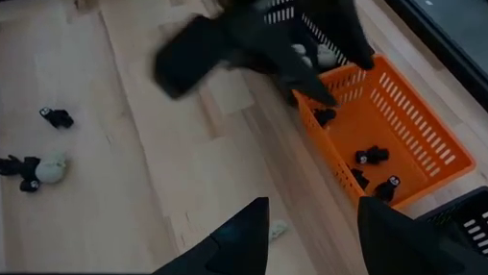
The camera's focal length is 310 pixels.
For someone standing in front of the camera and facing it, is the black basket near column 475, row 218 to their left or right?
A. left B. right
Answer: A. left
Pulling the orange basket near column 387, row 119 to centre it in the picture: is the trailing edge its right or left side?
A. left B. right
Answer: B. right
